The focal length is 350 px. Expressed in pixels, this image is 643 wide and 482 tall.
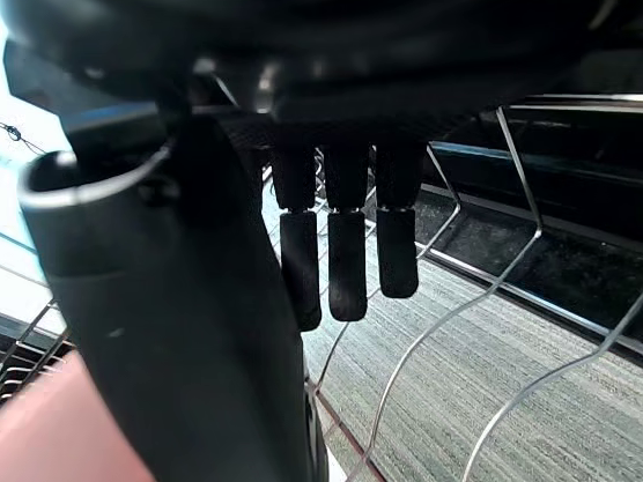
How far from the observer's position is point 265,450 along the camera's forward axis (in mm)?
66

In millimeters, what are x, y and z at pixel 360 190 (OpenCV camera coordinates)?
(15, -20, 140)

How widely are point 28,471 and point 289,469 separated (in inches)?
3.39

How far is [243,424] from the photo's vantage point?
62 millimetres

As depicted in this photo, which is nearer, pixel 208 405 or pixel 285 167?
pixel 208 405

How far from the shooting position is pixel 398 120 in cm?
8.4

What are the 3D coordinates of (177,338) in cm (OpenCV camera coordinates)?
(-2.2, 1.5, 5.4)

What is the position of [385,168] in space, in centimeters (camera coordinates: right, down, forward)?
(2.4, -2.7, 13.2)

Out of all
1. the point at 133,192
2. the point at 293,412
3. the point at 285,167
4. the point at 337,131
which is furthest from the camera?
the point at 285,167

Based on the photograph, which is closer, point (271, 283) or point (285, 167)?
point (271, 283)

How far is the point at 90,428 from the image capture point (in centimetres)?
10.5

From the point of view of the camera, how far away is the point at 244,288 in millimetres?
59

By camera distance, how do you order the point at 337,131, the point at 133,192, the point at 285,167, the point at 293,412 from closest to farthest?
the point at 133,192, the point at 293,412, the point at 337,131, the point at 285,167

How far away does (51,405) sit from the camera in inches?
4.11

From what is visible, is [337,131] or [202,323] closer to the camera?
[202,323]

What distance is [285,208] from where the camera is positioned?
149mm

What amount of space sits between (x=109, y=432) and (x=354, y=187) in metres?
0.12

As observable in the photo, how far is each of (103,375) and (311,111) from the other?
54 mm

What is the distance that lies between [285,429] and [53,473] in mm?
84

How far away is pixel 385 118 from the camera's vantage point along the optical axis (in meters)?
0.08

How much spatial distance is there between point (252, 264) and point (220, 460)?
0.120 feet

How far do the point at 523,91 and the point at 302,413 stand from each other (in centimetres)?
7.7

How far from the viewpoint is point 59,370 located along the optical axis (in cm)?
11.0
